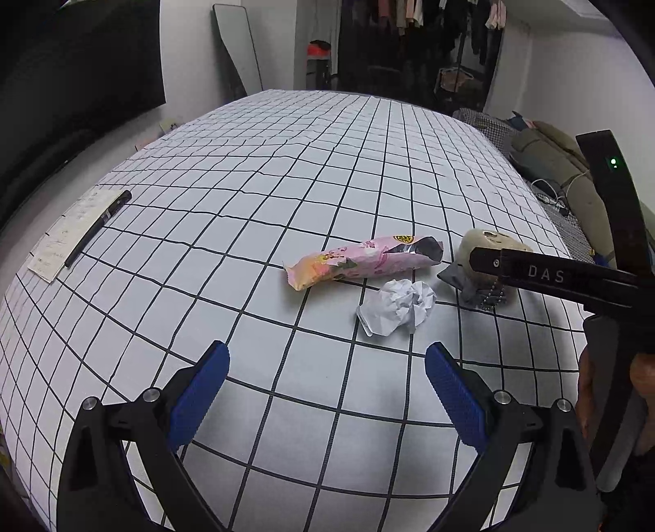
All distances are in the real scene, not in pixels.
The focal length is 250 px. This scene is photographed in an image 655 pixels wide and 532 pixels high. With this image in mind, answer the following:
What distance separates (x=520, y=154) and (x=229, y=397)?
211.4 centimetres

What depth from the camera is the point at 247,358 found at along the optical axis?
0.470 ft

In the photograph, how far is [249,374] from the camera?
137 mm

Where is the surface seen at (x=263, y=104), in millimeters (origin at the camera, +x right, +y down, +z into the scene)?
(-186, -494, 591)

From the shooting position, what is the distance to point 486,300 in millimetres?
176

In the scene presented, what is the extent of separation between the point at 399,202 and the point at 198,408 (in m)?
0.26

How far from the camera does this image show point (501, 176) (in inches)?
14.85

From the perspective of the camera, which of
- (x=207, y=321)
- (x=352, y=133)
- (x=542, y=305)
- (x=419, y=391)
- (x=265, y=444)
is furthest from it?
(x=352, y=133)

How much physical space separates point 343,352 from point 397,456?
0.07 m

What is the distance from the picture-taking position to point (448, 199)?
0.28 meters

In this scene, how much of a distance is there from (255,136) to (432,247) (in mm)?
373

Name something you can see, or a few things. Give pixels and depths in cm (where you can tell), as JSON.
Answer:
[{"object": "big table", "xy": [286, 172], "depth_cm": 29.4}, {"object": "white wall", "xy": [188, 44]}, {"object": "mirror", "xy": [240, 49]}]

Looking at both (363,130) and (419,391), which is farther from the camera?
(363,130)

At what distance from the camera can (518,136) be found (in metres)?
1.77

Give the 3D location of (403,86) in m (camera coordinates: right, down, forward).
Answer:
(1.041, -2.565, 2.624)

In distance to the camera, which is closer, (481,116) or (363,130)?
(363,130)

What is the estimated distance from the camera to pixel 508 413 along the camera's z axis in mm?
55

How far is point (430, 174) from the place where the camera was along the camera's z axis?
12.84 inches
